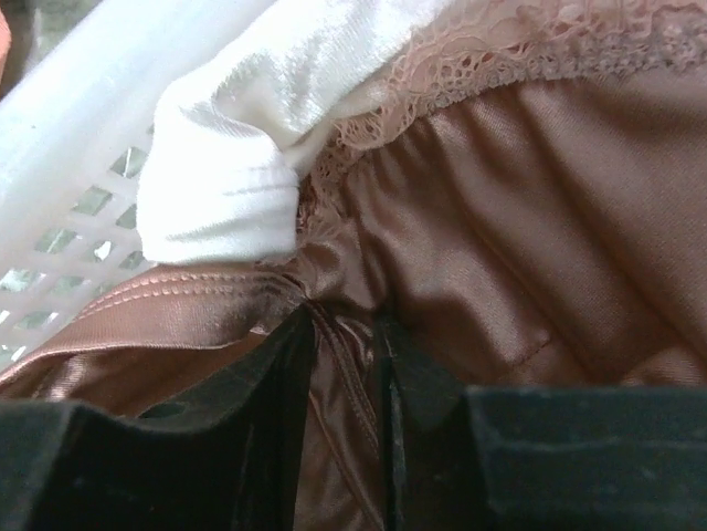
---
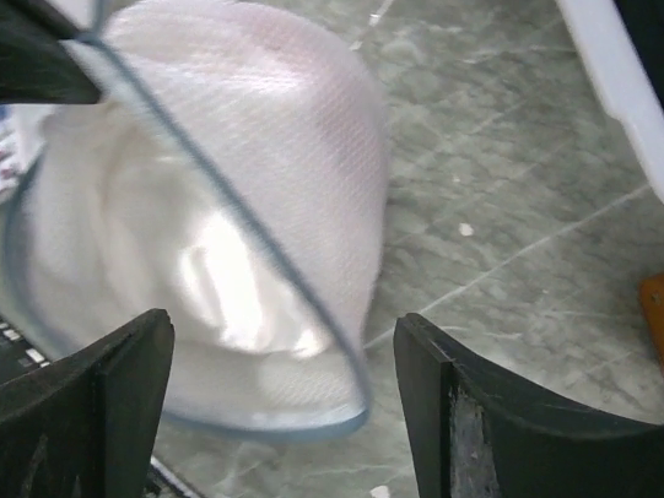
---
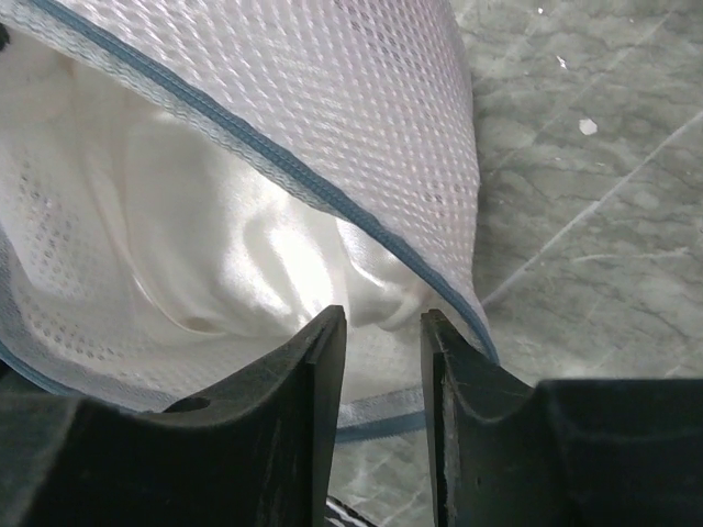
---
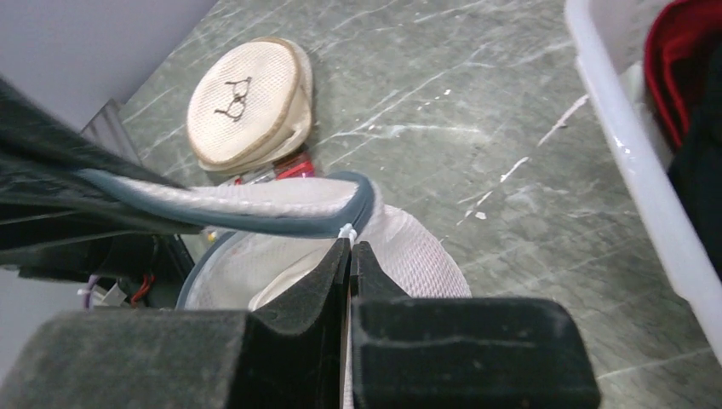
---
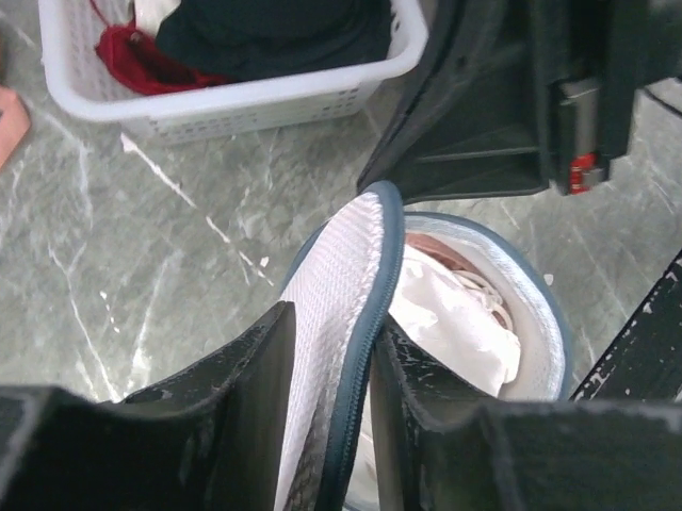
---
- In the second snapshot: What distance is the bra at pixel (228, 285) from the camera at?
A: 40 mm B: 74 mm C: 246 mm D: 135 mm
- C
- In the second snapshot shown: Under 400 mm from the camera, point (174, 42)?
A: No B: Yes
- B
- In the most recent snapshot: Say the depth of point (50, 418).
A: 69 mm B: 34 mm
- B
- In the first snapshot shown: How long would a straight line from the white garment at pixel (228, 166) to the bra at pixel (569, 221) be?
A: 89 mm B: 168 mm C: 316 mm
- A
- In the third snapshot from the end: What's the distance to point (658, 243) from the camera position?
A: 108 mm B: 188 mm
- B
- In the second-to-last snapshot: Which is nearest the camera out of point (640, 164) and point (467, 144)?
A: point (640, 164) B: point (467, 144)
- A
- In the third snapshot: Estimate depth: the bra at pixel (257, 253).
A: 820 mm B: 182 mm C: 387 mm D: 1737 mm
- B
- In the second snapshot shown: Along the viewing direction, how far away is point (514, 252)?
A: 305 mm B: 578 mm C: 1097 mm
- A
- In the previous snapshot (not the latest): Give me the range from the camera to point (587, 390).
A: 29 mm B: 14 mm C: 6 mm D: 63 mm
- A
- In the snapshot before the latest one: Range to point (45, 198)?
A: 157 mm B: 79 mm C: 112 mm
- C
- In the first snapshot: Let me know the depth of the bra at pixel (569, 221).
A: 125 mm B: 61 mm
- A
